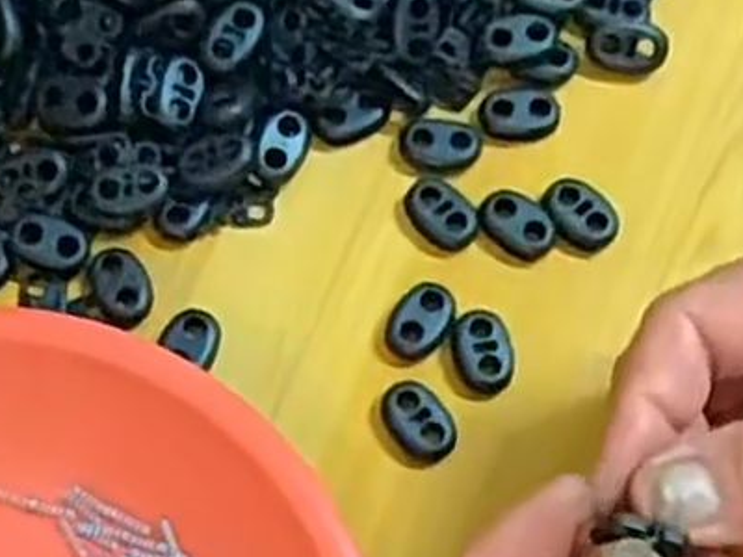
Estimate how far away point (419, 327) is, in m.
0.332
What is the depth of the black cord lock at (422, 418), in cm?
32.6
